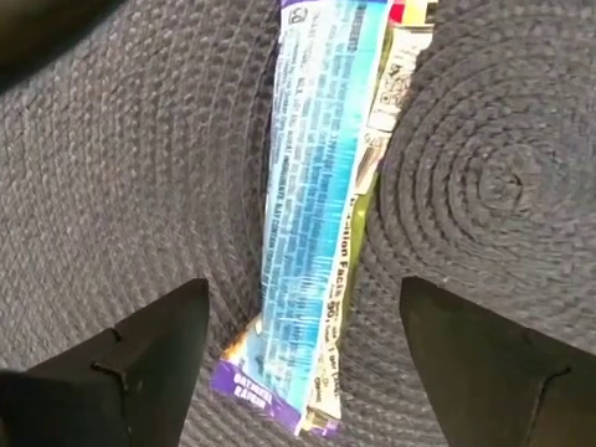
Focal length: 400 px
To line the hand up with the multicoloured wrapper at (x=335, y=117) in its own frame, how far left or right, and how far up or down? 0.2 in right / 1.8 in up
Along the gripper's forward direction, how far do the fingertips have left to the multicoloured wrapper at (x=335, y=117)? 0.3 in
